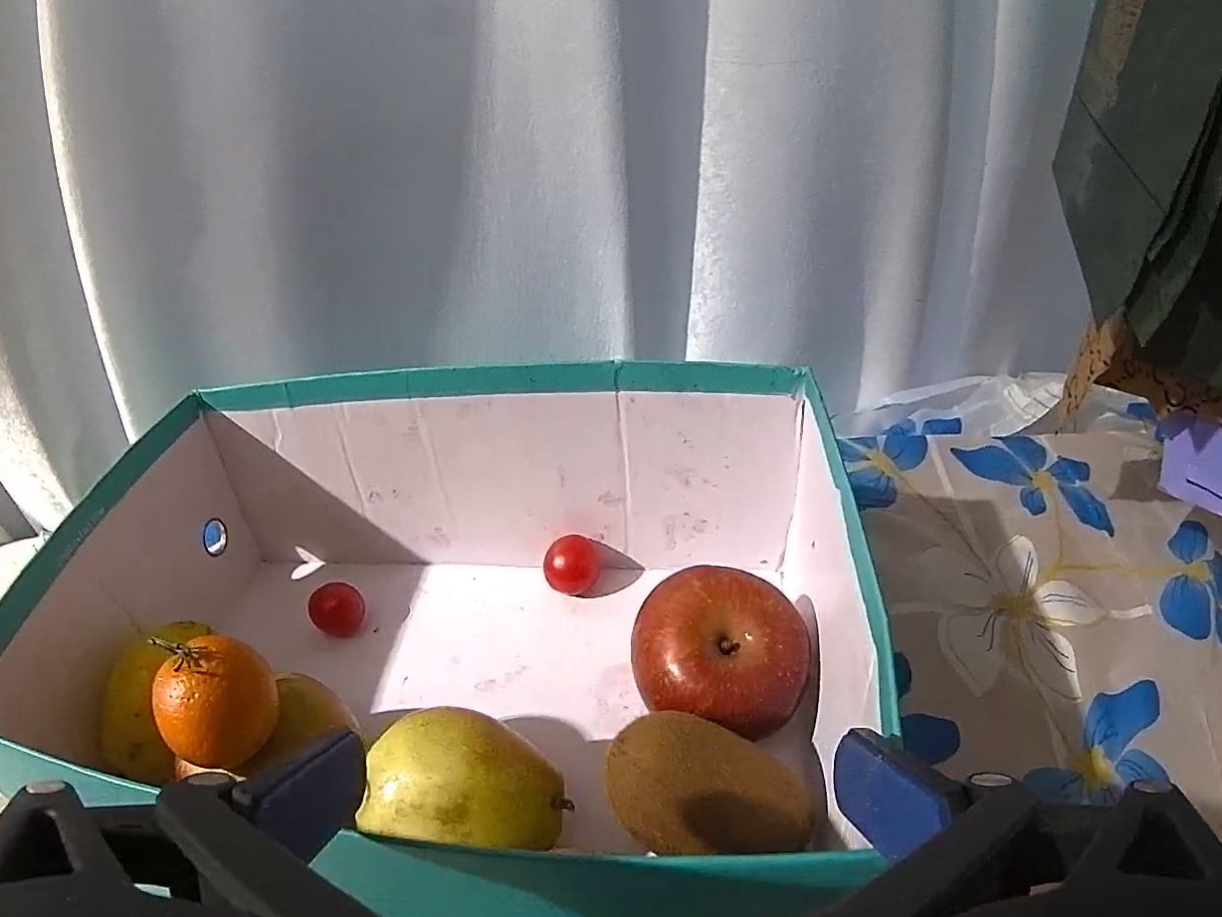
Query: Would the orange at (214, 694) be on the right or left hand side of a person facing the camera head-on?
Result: right
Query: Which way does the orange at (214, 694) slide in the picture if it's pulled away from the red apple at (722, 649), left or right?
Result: left
